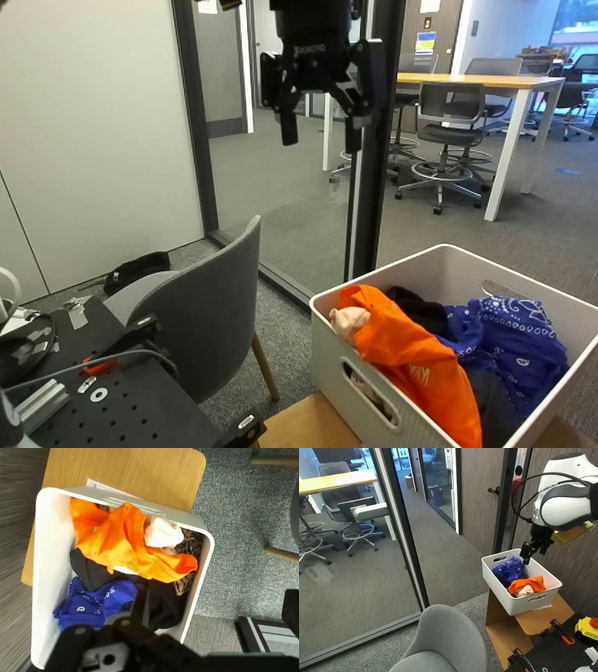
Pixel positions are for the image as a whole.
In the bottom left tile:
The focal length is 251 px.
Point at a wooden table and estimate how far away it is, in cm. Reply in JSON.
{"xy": [134, 469], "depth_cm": 52.0}
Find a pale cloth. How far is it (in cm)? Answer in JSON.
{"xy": [163, 534], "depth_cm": 36.5}
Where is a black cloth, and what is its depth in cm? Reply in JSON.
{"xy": [161, 606], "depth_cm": 50.0}
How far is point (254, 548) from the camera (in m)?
1.228
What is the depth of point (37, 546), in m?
0.423
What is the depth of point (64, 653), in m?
0.093
